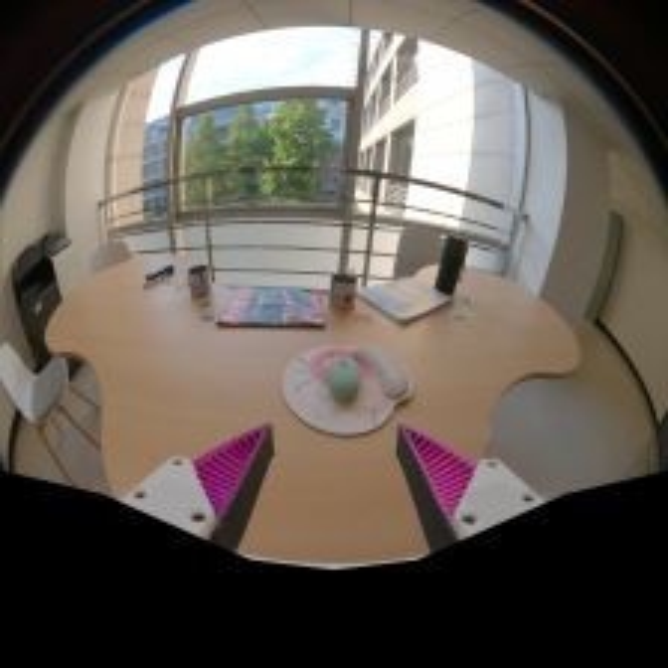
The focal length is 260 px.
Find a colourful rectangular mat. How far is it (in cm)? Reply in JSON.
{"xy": [272, 305], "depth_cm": 70.7}
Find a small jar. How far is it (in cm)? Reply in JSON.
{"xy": [344, 290], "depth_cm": 68.9}
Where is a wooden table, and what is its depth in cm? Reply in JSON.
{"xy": [180, 374], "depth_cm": 47.3}
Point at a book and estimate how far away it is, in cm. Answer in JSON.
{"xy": [404, 299], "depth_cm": 78.8}
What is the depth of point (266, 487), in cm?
31.5
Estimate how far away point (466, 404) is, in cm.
46.8
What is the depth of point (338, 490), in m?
0.32
